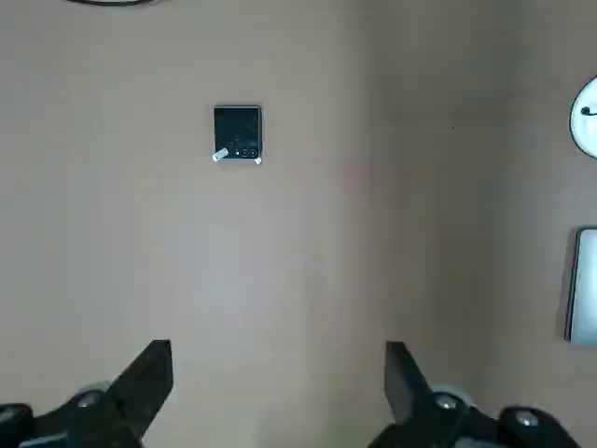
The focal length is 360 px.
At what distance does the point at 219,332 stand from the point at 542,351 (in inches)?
23.34

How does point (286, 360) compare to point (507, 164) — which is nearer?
point (507, 164)

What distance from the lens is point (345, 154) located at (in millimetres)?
598

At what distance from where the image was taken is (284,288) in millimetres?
637

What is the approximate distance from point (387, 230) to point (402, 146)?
14.2 centimetres

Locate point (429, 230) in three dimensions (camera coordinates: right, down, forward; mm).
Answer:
(222, 2, 620)

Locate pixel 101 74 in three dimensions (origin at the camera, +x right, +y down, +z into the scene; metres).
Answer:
(-0.319, -0.249, 0.575)

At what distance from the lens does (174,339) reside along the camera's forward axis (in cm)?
65.4

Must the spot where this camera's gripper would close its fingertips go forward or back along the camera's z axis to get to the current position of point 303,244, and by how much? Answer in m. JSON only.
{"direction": "forward", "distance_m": 0.468}

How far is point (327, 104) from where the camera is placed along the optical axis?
584 mm

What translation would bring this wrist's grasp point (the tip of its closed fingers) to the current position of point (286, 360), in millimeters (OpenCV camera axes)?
(-16, 190, 506)

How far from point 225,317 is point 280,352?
0.12m

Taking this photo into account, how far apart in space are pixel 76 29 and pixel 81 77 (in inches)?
2.83

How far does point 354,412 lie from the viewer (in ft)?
2.23

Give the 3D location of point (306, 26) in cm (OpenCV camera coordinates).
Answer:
(1.0, -31.8, 56.4)

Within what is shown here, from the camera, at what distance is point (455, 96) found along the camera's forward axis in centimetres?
58.3

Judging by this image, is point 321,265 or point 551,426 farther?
point 321,265

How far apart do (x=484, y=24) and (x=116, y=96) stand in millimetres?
598

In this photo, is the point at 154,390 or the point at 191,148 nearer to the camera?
the point at 154,390

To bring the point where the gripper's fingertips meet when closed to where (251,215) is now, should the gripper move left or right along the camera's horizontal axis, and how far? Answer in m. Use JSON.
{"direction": "left", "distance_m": 0.074}

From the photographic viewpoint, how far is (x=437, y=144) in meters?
0.60

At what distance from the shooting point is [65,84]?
1.895 ft

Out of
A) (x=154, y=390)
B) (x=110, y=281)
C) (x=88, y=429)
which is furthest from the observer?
(x=110, y=281)

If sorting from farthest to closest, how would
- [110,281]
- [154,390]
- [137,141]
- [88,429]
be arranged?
1. [110,281]
2. [137,141]
3. [154,390]
4. [88,429]

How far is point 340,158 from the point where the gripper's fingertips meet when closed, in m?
0.48

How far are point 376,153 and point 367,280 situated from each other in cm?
21.8

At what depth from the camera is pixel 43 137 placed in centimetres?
59.2
